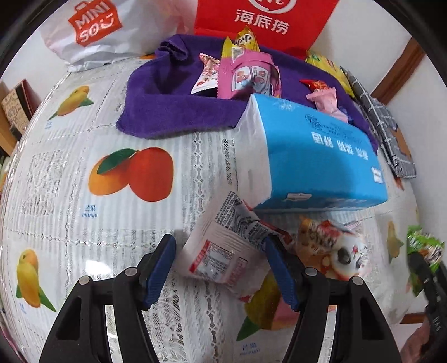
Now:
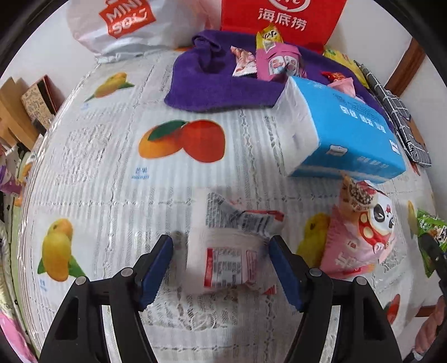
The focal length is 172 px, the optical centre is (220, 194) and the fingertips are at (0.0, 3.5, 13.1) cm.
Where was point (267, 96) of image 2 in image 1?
[226, 116]
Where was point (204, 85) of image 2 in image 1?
[153, 108]
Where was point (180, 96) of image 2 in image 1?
[130, 120]
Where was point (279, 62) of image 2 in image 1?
[244, 74]
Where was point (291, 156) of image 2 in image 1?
[246, 194]
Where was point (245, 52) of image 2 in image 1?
[213, 61]
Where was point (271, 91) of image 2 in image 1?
[230, 111]
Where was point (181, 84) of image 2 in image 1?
[132, 106]
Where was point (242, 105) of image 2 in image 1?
[197, 128]
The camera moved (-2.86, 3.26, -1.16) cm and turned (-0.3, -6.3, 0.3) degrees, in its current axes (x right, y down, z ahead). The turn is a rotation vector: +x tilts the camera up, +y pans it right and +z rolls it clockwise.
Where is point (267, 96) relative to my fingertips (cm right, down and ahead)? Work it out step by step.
Same point in image 1: (226, 116)
Lens distortion: too large to triangulate
Depth by eye ≈ 15.6 cm
Right of the camera ≈ 5.0 cm
Down from the camera ≈ -10.4 cm
Offset = (right, down, depth) − fingertips = (5.0, -10.4, 15.6) − (0.0, 3.5, 13.1) = (5.0, -13.9, 2.5) cm
Would closing now pinch that exact spot? no
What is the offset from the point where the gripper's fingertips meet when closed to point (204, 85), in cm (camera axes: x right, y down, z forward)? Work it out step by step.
Same point in image 1: (153, 108)
Lens distortion: too large to triangulate
Depth by eye ≈ 14.3 cm
Right of the camera ≈ -1.5 cm
Down from the camera ≈ -10.7 cm
Offset = (right, down, depth) − fingertips = (-1.5, -10.7, 14.3) − (0.0, 3.5, 13.1) = (-1.5, -14.2, 1.2) cm
Would closing now pinch that exact spot? no
